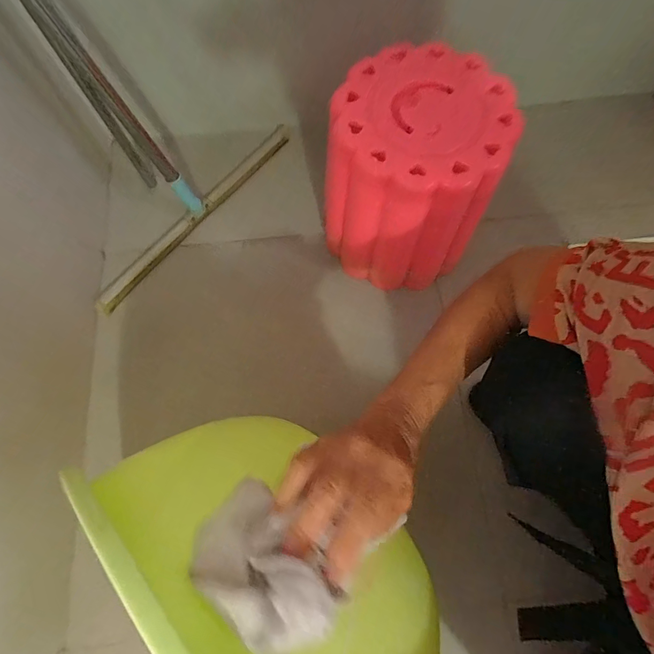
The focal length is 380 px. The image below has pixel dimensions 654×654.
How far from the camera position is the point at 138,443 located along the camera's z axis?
0.60 m

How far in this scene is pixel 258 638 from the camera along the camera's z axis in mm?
191

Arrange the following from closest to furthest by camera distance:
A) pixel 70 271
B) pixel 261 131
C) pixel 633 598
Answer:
pixel 633 598 → pixel 70 271 → pixel 261 131

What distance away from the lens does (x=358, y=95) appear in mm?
447

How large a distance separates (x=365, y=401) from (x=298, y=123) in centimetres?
52.7

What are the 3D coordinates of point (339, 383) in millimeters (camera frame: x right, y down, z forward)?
(21, 97, 649)

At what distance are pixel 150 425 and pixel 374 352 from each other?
38.8 cm

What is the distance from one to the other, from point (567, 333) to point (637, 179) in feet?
2.42

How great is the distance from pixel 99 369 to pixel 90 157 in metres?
0.36

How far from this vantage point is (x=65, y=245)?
1.994 ft

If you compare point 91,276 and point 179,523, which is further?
point 91,276

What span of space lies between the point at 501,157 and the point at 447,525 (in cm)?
50.6

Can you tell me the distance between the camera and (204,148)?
76.2 cm

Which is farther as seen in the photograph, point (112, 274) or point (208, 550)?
point (112, 274)

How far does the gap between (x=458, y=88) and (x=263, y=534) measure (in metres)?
0.52

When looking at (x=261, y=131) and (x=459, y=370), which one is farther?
(x=261, y=131)

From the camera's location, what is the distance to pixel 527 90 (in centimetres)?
72.0

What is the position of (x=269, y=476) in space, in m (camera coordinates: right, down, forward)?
(-0.062, 0.162, 0.407)

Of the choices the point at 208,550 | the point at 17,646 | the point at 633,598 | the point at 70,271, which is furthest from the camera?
the point at 70,271

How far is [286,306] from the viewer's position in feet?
2.13

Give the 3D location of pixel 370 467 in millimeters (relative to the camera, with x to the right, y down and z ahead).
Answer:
(29, 93, 249)

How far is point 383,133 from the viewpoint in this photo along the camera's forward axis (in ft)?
1.43

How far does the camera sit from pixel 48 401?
1.917 ft
